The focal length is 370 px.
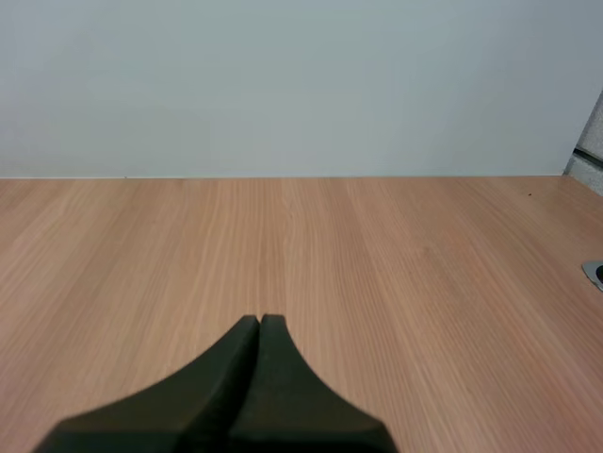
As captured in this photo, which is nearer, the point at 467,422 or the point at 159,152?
the point at 467,422

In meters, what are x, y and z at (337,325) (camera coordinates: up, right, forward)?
(-0.074, 0.026, 0.284)

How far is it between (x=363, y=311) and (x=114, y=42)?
37.3 centimetres

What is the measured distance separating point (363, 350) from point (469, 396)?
7.4 cm

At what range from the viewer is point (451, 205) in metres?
0.44

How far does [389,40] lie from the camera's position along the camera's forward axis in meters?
0.40

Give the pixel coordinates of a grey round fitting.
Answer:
(595, 273)

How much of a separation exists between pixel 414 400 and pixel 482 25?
396mm

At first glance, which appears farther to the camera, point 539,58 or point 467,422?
point 539,58

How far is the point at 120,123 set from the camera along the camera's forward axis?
43.2 cm

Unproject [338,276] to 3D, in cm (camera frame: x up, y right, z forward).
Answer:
(-4.1, 3.1, 33.1)

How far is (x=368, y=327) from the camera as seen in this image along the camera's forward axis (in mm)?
283

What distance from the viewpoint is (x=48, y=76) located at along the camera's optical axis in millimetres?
397

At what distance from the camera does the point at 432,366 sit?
0.838 ft

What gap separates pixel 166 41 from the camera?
0.39 meters

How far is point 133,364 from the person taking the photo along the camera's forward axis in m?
0.25

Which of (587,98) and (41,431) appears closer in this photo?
(41,431)

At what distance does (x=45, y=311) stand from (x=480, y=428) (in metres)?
0.32
